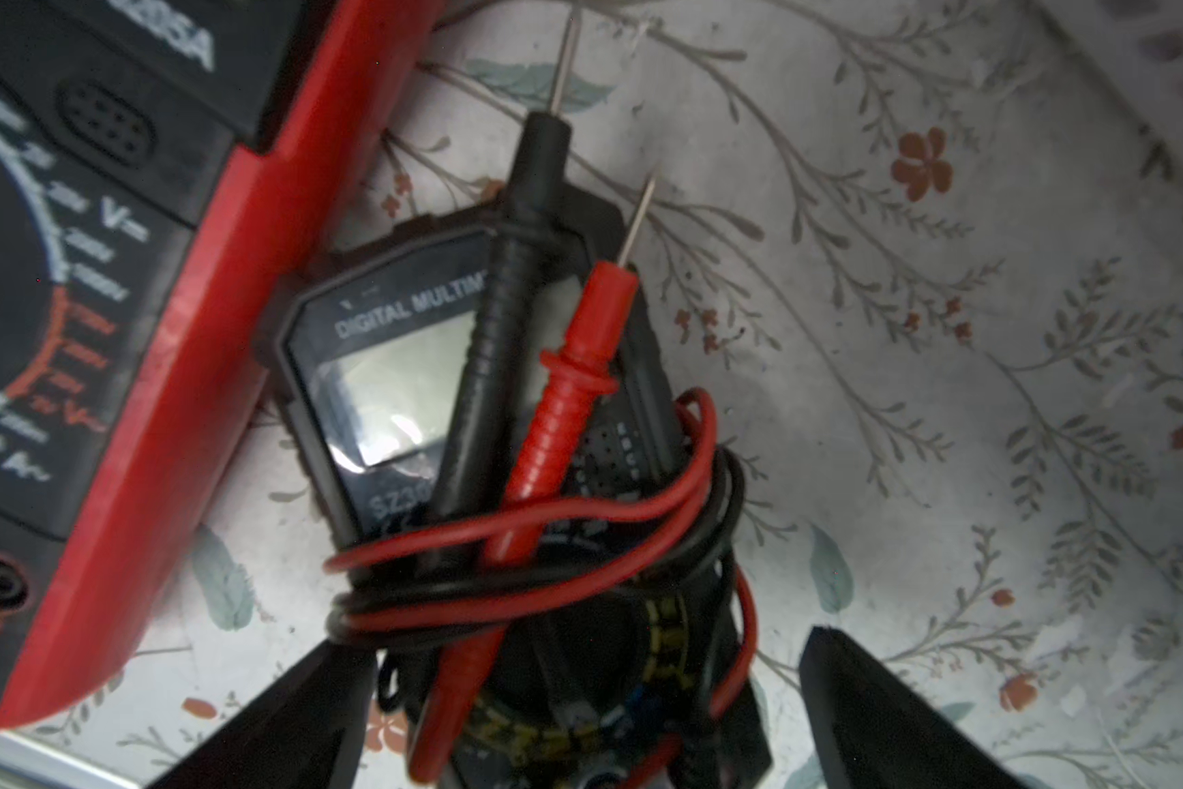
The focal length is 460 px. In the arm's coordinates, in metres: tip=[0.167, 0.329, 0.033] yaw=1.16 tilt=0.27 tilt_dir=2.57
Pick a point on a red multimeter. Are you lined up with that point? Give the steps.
Red multimeter: pixel (171, 122)
Spot straight below the gripper: (597, 653)
Offset right in the image ≈ -0.067 m
Offset up in the image ≈ 0.092 m
Image right, in the arm's axes = (cos(yaw), sin(yaw)) = (cos(1.16), sin(1.16)) = (0.399, 0.917)
Image up, in the arm's axes = (-sin(yaw), cos(yaw)) = (-0.917, 0.399)
Move = offset right × image right + offset up × image up = -0.067 × (0.399, 0.917) + 0.092 × (-0.917, 0.399) = (-0.111, -0.025) m
Target = tip + move = (0.167, 0.329) + (-0.111, -0.025) = (0.056, 0.304) m
Length of the move = √((-0.111)² + (-0.025)²) = 0.114 m
Lined up (within 0.02 m)? 0.114 ≥ 0.02, so no
